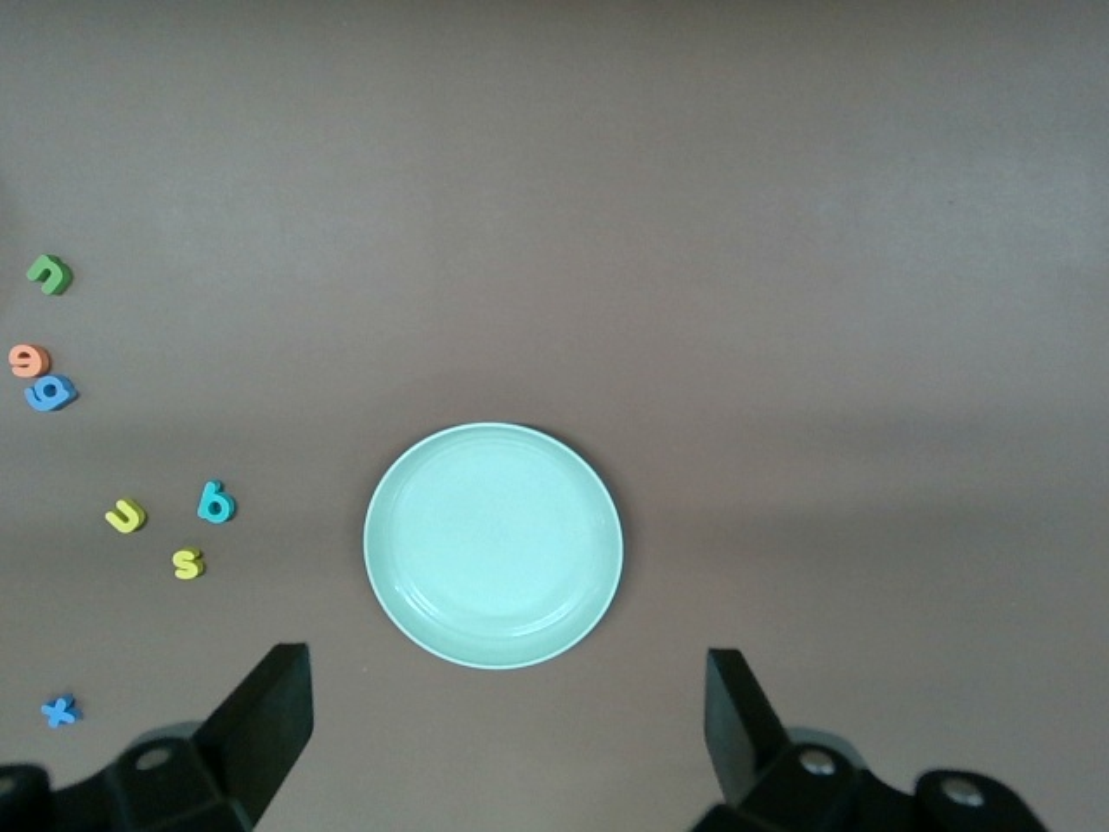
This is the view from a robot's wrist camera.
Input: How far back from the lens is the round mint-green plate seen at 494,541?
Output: approx. 52.9 centimeters
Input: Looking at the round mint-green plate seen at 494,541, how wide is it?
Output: approx. 19.6 centimeters
